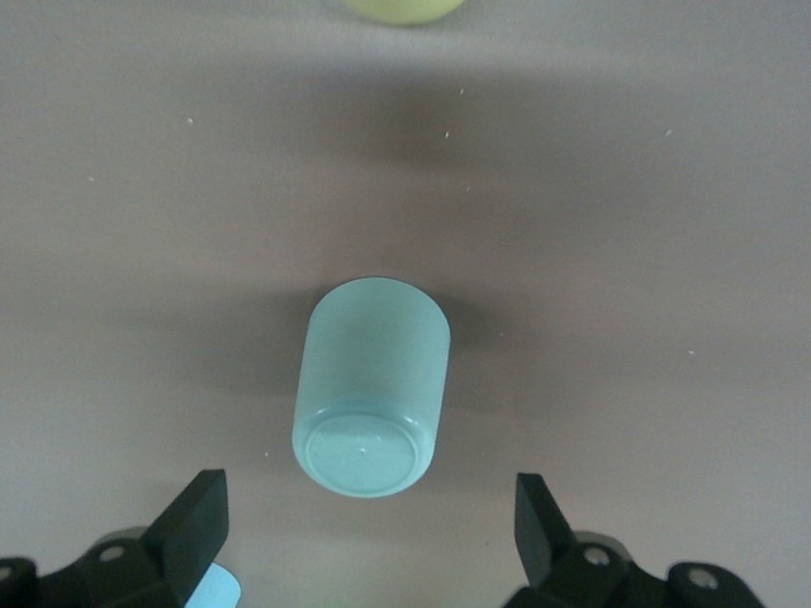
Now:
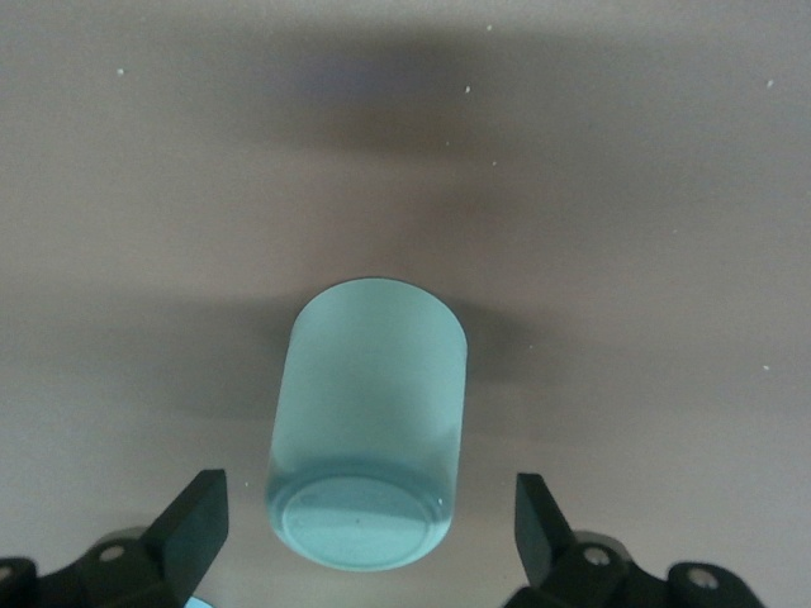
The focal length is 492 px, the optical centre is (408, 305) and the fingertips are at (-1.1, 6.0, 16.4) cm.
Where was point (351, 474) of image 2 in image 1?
[359, 412]
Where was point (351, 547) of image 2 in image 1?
[357, 475]
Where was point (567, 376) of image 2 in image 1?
[535, 359]
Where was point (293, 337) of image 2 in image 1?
[310, 324]
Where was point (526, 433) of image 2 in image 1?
[502, 408]
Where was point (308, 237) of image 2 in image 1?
[324, 244]
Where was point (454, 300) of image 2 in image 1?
[441, 296]
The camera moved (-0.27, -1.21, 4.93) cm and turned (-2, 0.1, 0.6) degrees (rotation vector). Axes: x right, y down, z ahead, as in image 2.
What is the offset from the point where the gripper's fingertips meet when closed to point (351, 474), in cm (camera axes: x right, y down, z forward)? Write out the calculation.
Same point in image 1: (359, 412)
Lens distortion: small
Without the rotation = (359, 412) rotated by (2, -0.1, -0.6) degrees = (360, 395)
Parallax in y = 395 − 474 = -79 px
Pixels from centre = 395 − 305 = 90 px
Depth = (focal length × move down − pixels from centre × move ahead) ÷ parallax = (492 × (-1.21) − 90 × 4.93) ÷ (-79) = (-595.32 − 443.7) ÷ (-79) = -1039.02 ÷ (-79) = 13.2 cm
Right of the camera = (x − centre x) × depth ÷ focal length = (351 − 408) × 13.2 ÷ 492 = -1.5 cm
Down from the camera = (y − centre y) × depth ÷ focal length = (474 − 305) × 13.2 ÷ 492 = 4.5 cm
From the fingertips = (right, down, depth) − fingertips = (-1.5, 4.5, 13.2) − (-1.1, 6.0, 16.4) = (-0.4, -1.5, -3.2) cm
Would the fingertips close on that exact spot? maybe
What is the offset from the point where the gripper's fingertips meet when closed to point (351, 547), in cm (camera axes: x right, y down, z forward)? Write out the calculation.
Same point in image 1: (357, 475)
Lens distortion: small
Without the rotation = (357, 475) rotated by (2, -0.1, -0.6) degrees = (358, 457)
Parallax in y = 457 − 547 = -90 px
Pixels from centre = 457 − 305 = 152 px
Depth = (focal length × move down − pixels from centre × move ahead) ÷ parallax = (492 × (-1.21) − 152 × 4.93) ÷ (-90) = (-595.32 − 749.36) ÷ (-90) = -1344.68 ÷ (-90) = 14.9 cm
Right of the camera = (x − centre x) × depth ÷ focal length = (351 − 408) × 14.9 ÷ 492 = -1.7 cm
Down from the camera = (y − centre y) × depth ÷ focal length = (547 − 305) × 14.9 ÷ 492 = 7.3 cm
From the fingertips = (right, down, depth) − fingertips = (-1.7, 7.3, 14.9) − (-1.1, 6.0, 16.4) = (-0.6, 1.3, -1.5) cm
Would the fingertips close on that exact spot? maybe
